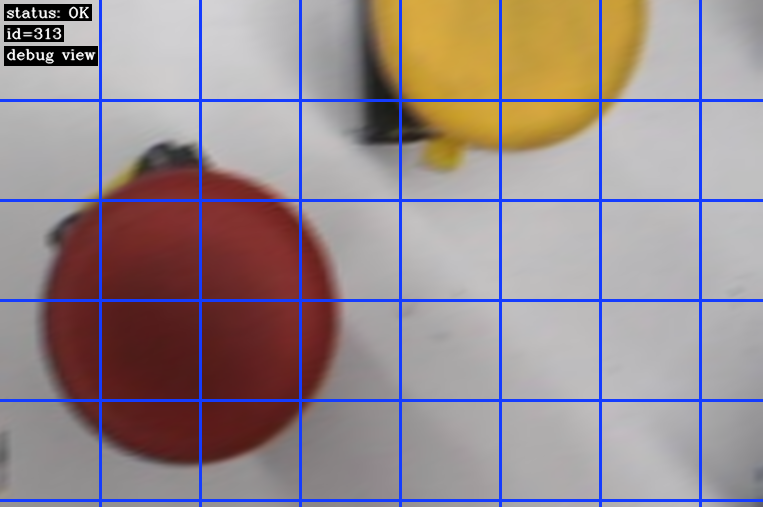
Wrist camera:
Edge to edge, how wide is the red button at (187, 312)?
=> 3.8 cm
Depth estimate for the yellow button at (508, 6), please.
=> 17.2 cm
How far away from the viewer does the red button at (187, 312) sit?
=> 16.6 cm
